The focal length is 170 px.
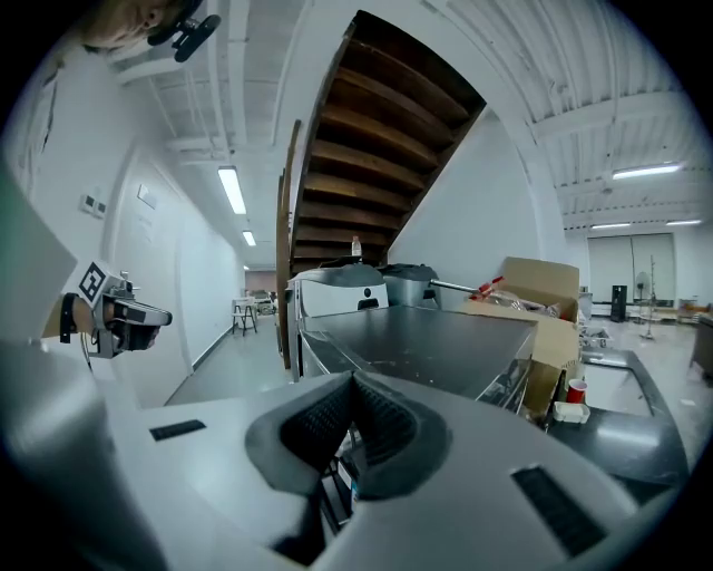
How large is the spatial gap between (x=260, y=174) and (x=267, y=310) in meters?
3.598

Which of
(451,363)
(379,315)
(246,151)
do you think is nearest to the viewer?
(451,363)

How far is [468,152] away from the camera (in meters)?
1.090

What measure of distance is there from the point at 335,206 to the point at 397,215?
2.474 ft

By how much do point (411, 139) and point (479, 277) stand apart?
1.308 meters

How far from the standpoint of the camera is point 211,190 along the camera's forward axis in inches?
72.25

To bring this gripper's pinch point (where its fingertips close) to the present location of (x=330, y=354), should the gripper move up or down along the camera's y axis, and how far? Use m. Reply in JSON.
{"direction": "down", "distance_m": 0.067}

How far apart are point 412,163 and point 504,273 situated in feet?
4.047

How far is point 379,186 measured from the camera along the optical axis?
1.491 meters

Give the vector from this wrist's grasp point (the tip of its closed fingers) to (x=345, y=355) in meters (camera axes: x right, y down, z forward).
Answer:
(-0.012, 0.066, 0.177)

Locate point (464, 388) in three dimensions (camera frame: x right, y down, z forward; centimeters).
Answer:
(12.3, 11.6, 15.7)

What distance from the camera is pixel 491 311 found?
1.999 ft

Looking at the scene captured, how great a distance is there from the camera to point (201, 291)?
1962 mm

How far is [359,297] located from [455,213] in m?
1.249

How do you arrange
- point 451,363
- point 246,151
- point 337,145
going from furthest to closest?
1. point 246,151
2. point 337,145
3. point 451,363

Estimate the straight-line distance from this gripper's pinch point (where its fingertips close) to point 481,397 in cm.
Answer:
16.0

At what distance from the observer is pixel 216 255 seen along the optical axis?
2.605m

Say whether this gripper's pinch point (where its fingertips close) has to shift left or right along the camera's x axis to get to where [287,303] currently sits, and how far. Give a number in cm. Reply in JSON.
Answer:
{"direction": "left", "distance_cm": 49.6}

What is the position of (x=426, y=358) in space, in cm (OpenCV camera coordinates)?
(11.2, 11.5, 24.9)

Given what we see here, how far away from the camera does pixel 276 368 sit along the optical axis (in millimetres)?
1823

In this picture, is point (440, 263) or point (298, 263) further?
point (298, 263)

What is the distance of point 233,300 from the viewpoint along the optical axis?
350.9 cm

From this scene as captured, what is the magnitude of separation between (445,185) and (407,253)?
0.845m

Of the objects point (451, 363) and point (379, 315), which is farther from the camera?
point (379, 315)

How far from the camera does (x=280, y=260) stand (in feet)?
5.769

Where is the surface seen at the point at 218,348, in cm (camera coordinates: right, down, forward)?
(-232.0, 103.0, 227.5)

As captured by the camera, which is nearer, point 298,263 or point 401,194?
point 401,194
